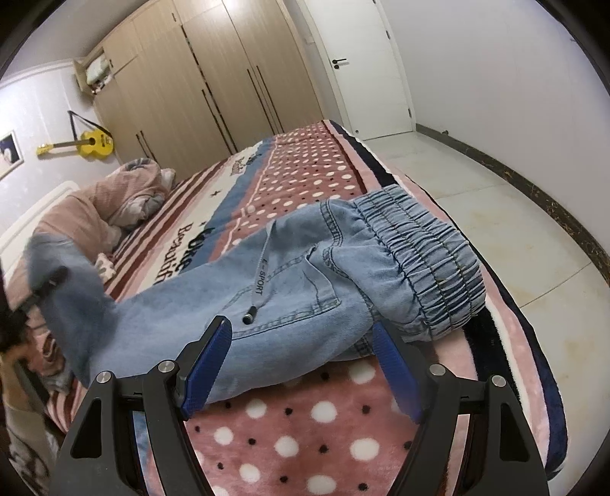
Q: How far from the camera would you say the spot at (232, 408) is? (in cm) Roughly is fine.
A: 17 cm
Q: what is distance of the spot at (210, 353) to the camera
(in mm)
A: 86 mm
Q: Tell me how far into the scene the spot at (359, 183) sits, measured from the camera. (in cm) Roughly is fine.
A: 40 cm
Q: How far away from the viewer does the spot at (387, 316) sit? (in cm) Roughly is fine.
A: 14 cm
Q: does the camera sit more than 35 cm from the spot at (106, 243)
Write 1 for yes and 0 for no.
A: 1
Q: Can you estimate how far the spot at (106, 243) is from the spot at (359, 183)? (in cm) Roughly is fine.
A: 103 cm
